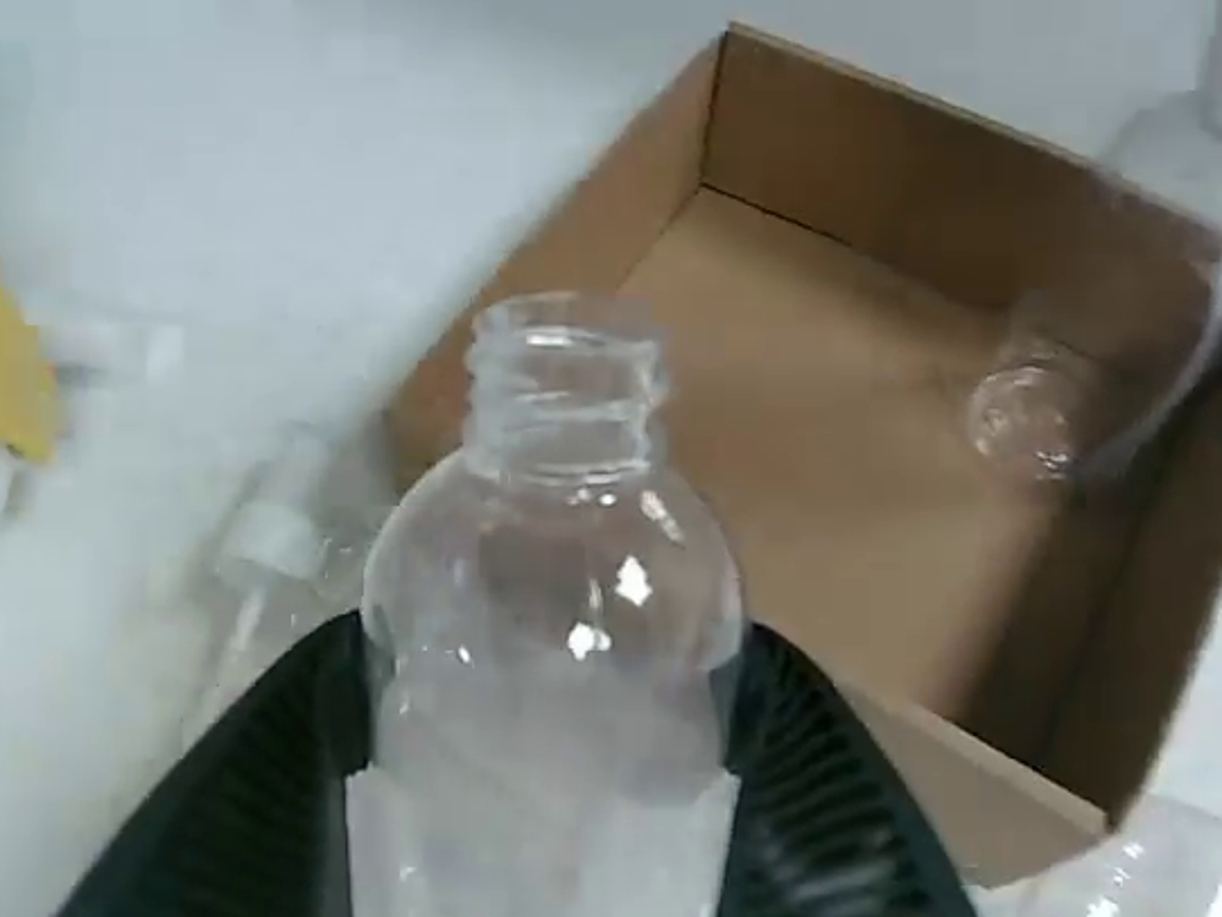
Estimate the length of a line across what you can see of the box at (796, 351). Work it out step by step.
Actual span ≈ 16.2 cm
Opposite edges: (569, 194), (1201, 631)
Span in pixels = √((1201 − 569)² + (631 − 194)²) = 768 px
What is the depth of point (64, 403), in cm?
29.4
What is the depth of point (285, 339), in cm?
30.7
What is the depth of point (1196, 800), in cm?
23.6
